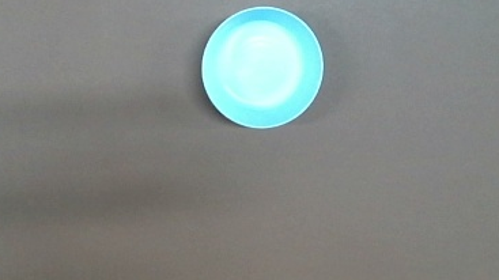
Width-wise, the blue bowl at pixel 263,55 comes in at 12.3 centimeters.
